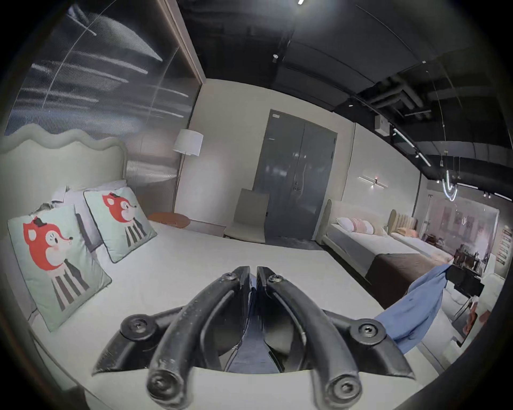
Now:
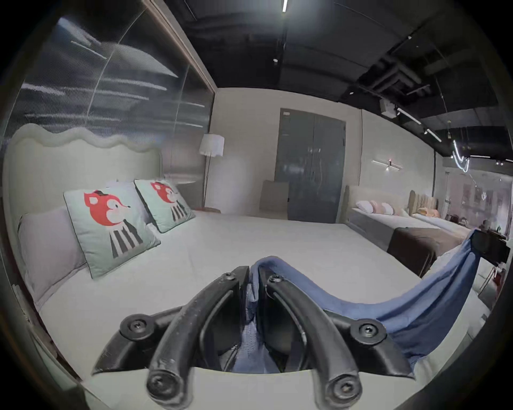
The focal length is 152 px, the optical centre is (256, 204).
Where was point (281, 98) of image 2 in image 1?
[273, 99]
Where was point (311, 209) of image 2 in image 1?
[289, 221]
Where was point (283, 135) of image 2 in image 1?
[269, 139]
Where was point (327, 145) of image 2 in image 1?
[314, 155]
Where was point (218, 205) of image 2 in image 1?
[188, 210]
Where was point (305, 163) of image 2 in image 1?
[289, 168]
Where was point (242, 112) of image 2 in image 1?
[228, 108]
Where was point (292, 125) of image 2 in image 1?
[281, 129]
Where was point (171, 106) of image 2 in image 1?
[147, 94]
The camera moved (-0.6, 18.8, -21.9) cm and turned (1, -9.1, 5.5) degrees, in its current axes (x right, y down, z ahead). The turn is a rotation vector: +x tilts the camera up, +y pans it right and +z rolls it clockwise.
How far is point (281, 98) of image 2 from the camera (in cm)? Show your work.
Same point in image 1: (273, 99)
Lens distortion: too large to triangulate
Depth by eye ≈ 259.6 cm
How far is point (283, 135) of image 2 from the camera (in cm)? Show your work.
Same point in image 1: (269, 139)
Lens distortion: too large to triangulate
Depth by eye ≈ 275.4 cm
